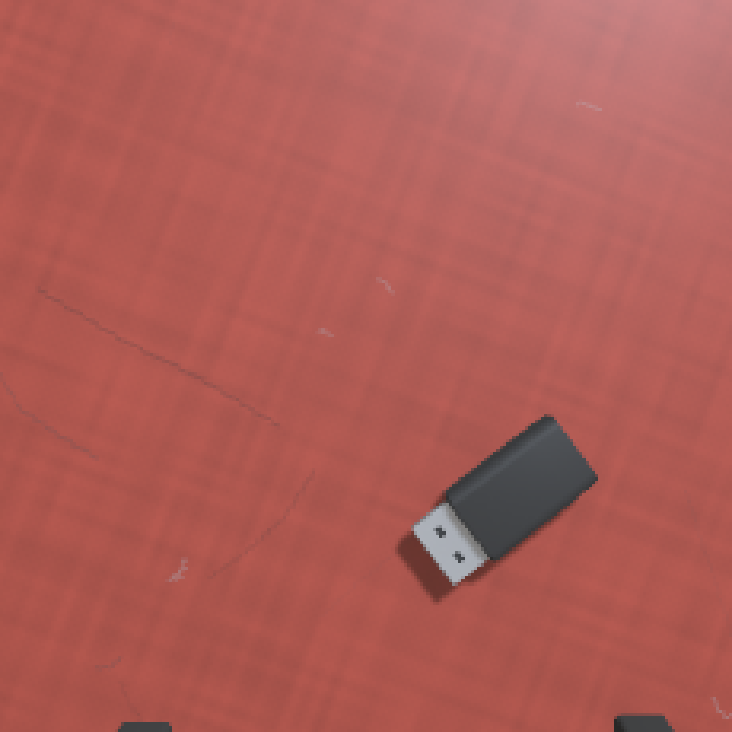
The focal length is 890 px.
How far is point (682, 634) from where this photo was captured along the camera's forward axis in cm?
18.3

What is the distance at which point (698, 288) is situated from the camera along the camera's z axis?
0.182 meters

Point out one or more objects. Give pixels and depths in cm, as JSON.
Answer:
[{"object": "plug", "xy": [504, 498], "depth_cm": 17.3}]

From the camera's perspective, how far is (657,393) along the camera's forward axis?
0.597 feet

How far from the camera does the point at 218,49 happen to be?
18.1cm

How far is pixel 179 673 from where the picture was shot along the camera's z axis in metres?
0.182
